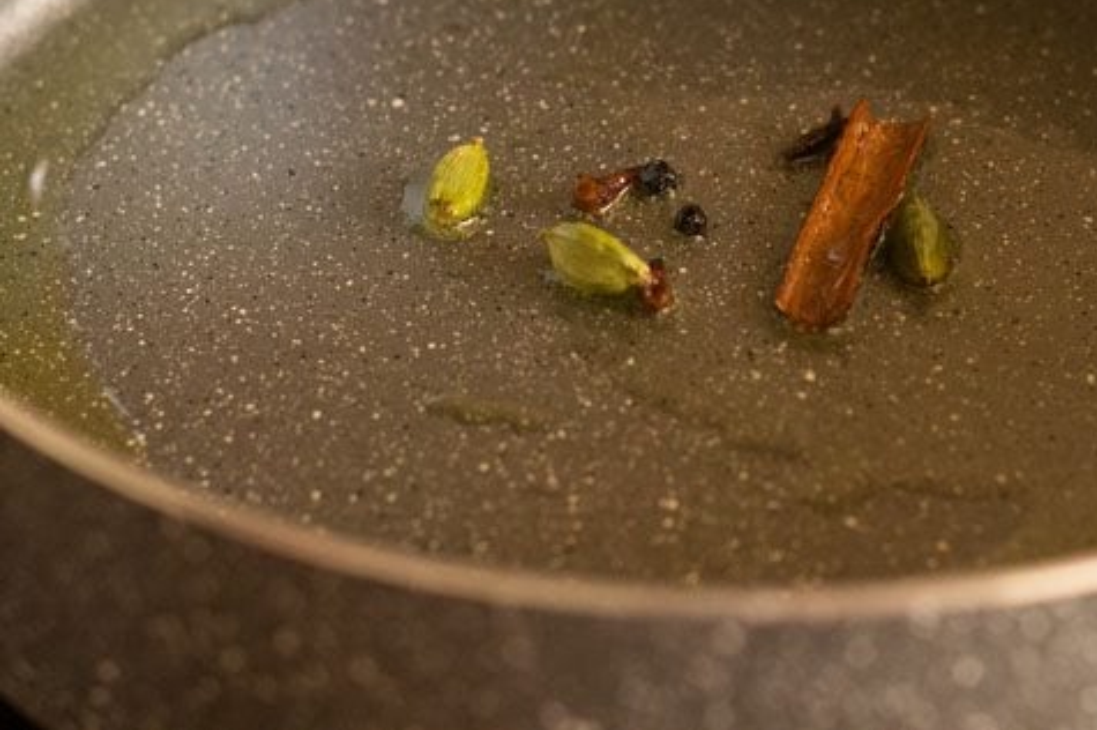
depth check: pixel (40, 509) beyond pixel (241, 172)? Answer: no
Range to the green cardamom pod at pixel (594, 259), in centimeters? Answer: 34.7 cm
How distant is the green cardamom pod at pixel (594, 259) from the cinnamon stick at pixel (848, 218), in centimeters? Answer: 3.5 cm
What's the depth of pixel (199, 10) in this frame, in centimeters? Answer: 40.2 cm
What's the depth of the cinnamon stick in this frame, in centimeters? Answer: 35.6 cm
